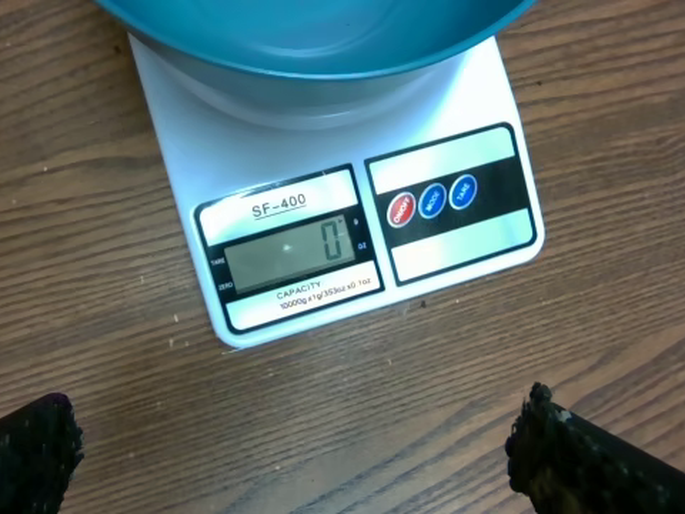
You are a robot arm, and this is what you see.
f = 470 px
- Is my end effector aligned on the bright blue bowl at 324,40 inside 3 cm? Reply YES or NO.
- NO
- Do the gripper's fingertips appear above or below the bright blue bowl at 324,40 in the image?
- Below
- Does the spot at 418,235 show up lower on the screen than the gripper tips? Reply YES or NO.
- NO
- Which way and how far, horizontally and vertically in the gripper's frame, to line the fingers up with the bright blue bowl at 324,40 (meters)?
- Right: 0.009 m / up: 0.069 m
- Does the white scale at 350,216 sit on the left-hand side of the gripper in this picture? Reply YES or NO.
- NO
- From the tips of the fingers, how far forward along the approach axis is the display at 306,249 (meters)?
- Around 0.106 m
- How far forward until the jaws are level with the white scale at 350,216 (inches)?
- Around 4.5 in
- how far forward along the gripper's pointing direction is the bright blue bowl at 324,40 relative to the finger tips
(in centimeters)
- Around 14.2 cm
